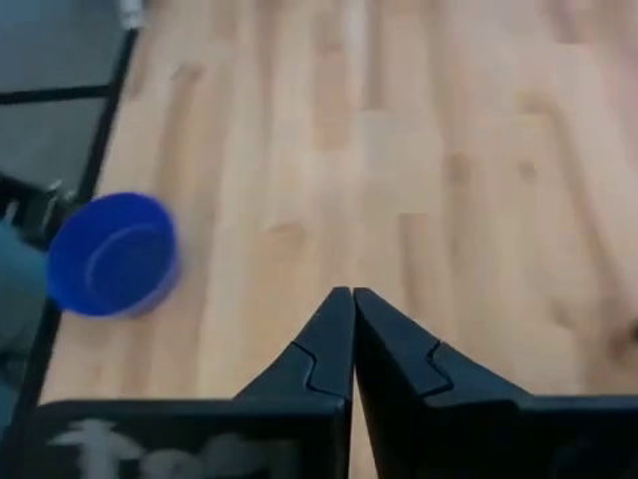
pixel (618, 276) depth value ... 364 millimetres
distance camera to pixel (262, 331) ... 377 millimetres
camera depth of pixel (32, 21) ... 1996 millimetres
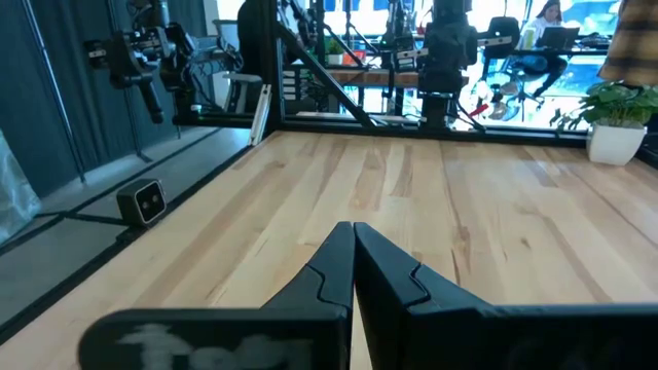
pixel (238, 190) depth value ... 510 millimetres
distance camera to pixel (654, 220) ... 421 millimetres
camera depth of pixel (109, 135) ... 2720 millimetres
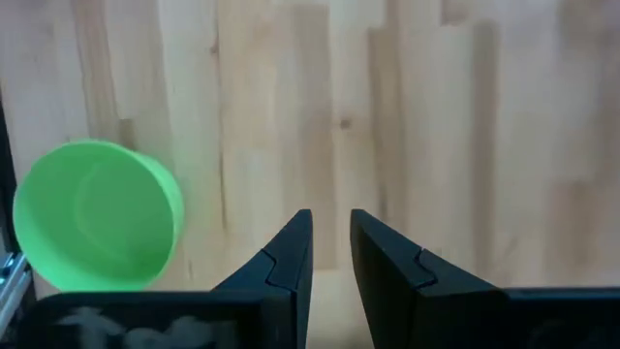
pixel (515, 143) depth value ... 250 millimetres
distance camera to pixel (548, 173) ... 252 millimetres
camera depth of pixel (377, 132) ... 252 millimetres
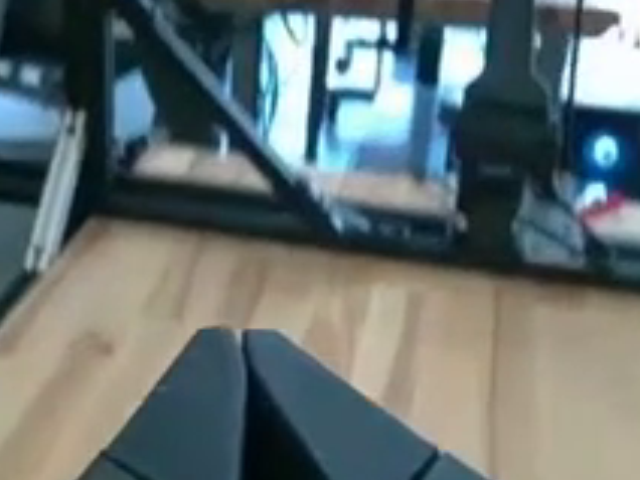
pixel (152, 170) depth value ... 988 millimetres
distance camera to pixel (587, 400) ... 734 millimetres
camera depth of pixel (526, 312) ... 834 millimetres
